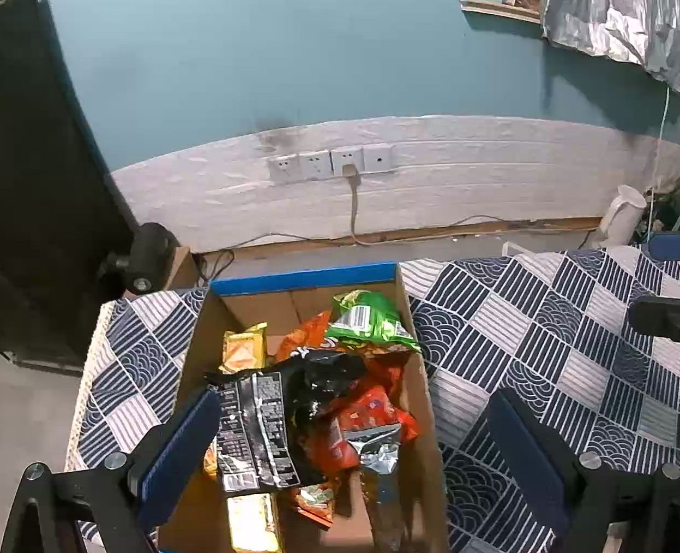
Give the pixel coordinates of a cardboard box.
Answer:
(421, 417)

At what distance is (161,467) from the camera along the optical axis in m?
0.067

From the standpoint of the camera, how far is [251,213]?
38.85 inches

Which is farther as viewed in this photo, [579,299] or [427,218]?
[427,218]

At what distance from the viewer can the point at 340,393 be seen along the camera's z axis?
0.889 ft

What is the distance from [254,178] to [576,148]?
3.228ft

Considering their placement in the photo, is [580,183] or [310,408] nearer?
[310,408]

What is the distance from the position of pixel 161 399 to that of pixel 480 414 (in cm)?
41.6

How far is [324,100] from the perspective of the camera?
743mm

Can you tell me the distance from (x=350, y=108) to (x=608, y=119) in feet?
2.660

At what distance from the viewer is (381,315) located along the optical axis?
0.292m

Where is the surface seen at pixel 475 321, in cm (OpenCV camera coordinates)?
(17.6, 5.7, 40.7)

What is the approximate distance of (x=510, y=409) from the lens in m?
0.090

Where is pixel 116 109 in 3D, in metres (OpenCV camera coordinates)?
(-0.612, -0.463, 0.683)

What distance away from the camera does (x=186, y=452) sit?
0.081 m

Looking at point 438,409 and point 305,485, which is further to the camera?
point 438,409

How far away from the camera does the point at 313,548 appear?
0.252m

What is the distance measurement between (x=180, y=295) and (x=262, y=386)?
12.91 inches
